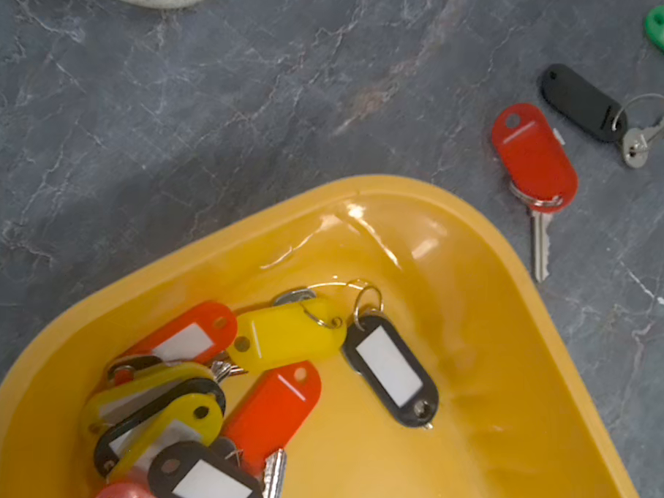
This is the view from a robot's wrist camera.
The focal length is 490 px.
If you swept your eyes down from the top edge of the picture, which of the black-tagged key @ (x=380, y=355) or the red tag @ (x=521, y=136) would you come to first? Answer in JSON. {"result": "the red tag"}
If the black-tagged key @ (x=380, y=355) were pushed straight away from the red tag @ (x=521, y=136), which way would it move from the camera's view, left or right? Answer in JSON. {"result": "left"}
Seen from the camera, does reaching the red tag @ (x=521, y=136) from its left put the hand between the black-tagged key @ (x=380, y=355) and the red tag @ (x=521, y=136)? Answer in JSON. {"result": "yes"}
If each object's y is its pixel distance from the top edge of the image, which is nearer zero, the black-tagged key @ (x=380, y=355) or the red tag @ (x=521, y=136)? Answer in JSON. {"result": "the red tag"}
